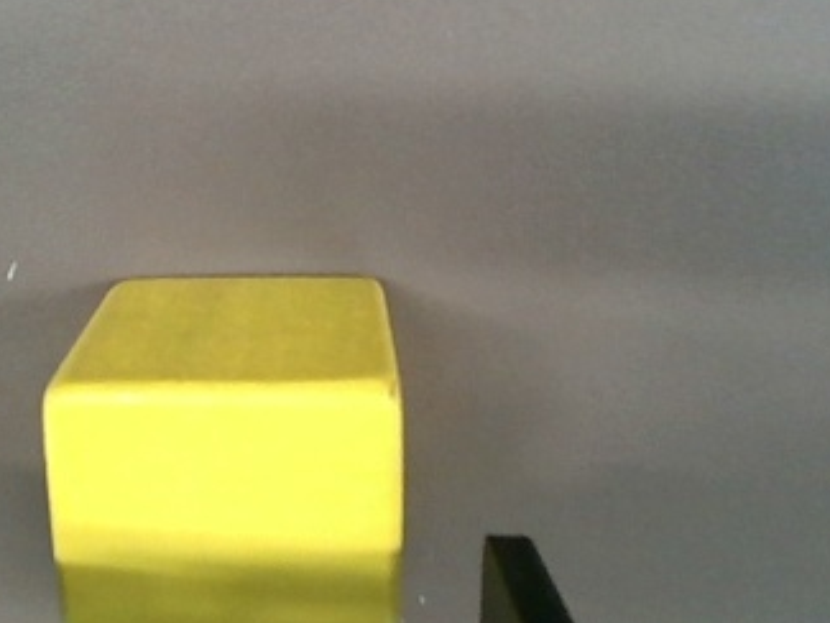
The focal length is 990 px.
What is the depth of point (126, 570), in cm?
14.2
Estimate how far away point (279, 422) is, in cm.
13.8
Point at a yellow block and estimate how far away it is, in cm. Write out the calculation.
Pixel: (223, 450)
Edges: (47, 482), (404, 482)
Span in pixels = 404 - 47 = 357 px
Real span: about 5.0 cm
Distance = focal length * real span / span in pixels = 990 * 5.0 / 357 = 13.9 cm
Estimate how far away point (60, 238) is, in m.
0.181
